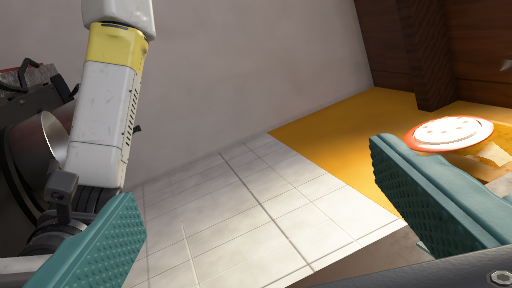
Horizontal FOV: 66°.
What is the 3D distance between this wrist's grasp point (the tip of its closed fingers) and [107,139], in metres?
0.34

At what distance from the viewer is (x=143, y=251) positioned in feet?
6.40

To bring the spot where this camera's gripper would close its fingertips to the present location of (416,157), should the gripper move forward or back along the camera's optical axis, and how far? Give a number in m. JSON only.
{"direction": "back", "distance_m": 0.043}

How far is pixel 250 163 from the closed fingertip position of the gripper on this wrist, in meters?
2.38

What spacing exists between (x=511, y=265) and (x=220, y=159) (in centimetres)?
277.8

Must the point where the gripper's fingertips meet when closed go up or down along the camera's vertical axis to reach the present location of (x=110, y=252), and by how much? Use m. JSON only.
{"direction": "down", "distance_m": 0.020}

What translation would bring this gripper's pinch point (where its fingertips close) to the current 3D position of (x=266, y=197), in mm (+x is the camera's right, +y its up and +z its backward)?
(55, -257, -1864)

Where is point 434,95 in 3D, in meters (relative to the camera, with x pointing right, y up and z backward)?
(1.054, 0.286, -2.332)

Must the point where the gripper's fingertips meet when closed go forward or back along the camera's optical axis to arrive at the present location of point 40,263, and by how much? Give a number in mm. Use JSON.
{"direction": "forward", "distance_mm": 162}

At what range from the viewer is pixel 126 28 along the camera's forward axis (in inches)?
19.37

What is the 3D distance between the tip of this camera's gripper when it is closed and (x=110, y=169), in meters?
0.33

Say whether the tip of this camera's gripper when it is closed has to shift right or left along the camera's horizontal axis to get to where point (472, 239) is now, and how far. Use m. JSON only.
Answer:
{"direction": "right", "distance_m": 0.052}

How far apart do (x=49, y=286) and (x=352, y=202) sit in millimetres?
1703

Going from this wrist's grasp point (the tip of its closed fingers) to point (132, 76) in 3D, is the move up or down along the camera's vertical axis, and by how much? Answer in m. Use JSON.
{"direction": "up", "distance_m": 0.105}

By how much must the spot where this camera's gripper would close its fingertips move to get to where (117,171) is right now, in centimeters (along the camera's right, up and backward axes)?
(-16.5, -1.2, -28.8)

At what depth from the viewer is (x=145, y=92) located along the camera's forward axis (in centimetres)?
272.1

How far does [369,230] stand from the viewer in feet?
4.97

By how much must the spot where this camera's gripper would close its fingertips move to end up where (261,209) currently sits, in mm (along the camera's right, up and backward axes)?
(28, -302, -1764)

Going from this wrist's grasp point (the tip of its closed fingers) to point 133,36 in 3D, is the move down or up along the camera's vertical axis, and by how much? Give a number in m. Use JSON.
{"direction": "up", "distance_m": 0.155}

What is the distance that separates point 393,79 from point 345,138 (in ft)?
2.71
